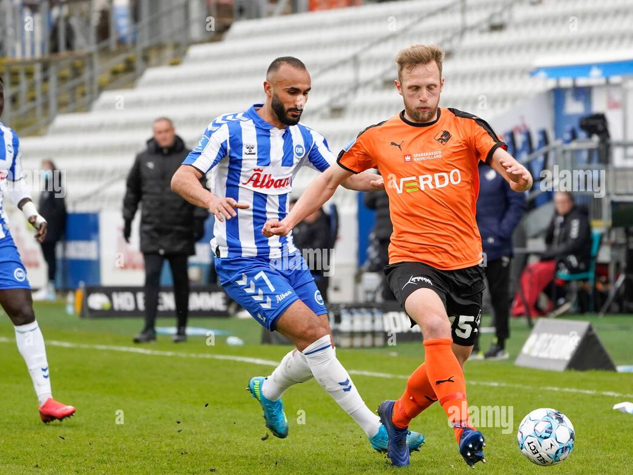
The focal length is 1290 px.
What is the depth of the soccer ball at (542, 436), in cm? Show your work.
Edges: (516, 436), (575, 436)
Physical span ≈ 29.7 cm
Span in pixels = 575 - 516 = 59 px
Depth = focal length × physical span / span in pixels = 1290 × 29.7 / 59 = 649.4 cm
